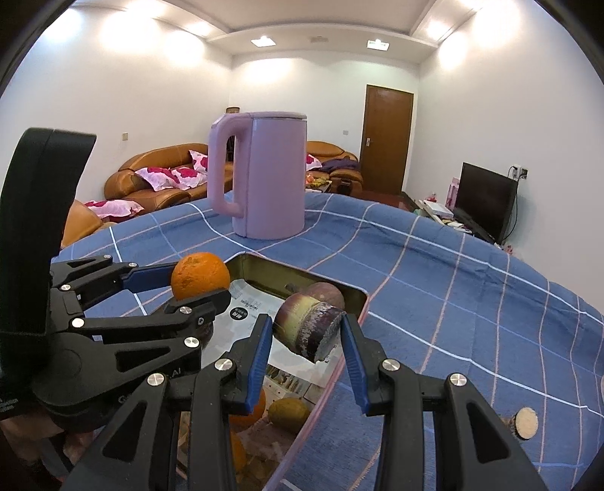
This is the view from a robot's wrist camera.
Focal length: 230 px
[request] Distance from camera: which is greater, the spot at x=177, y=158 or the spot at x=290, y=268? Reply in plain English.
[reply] It would be the spot at x=177, y=158.
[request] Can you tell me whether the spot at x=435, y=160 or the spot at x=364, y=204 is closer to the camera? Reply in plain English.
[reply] The spot at x=364, y=204 is closer.
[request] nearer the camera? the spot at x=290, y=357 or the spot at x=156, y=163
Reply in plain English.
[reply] The spot at x=290, y=357, I think.
